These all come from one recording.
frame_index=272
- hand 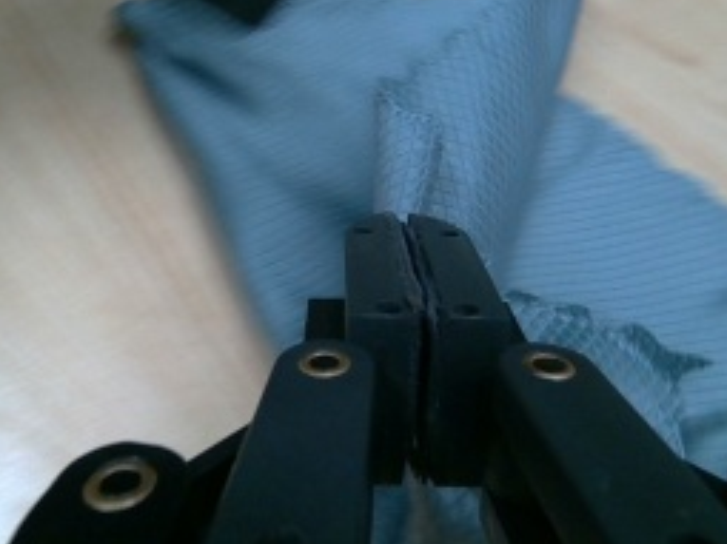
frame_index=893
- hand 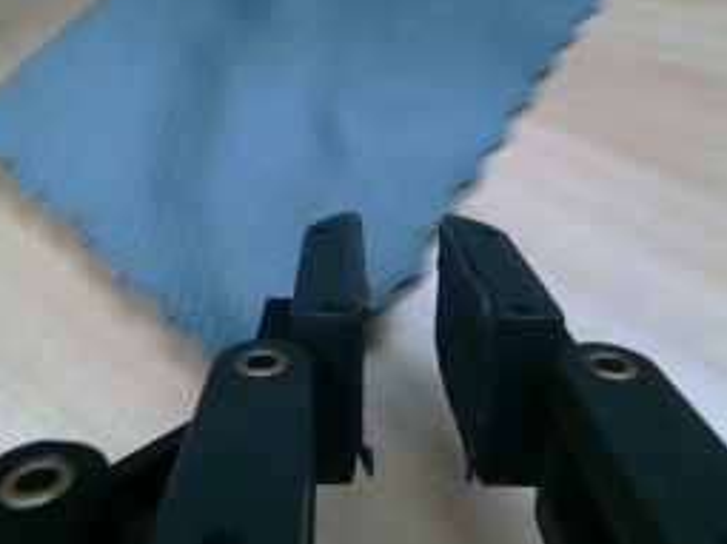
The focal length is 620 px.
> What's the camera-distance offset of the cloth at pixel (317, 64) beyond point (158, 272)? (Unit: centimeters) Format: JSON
{"answer_cm": 2.9}
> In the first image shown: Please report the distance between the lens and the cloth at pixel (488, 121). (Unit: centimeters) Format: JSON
{"answer_cm": 15.9}
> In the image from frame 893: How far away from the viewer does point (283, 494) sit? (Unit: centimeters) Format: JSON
{"answer_cm": 5.3}
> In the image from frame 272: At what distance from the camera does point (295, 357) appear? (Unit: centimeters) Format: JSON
{"answer_cm": 7.5}
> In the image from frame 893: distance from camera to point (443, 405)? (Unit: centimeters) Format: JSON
{"answer_cm": 11.8}
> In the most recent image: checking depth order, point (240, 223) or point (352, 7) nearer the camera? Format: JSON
{"answer": "point (240, 223)"}
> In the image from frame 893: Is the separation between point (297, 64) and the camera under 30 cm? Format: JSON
{"answer": true}
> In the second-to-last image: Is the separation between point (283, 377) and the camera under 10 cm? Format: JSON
{"answer": true}
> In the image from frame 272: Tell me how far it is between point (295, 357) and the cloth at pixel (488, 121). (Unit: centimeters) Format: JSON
{"answer_cm": 10.6}
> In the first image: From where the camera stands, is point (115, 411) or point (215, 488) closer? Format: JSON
{"answer": "point (215, 488)"}
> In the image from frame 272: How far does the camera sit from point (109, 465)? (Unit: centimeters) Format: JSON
{"answer_cm": 6.1}
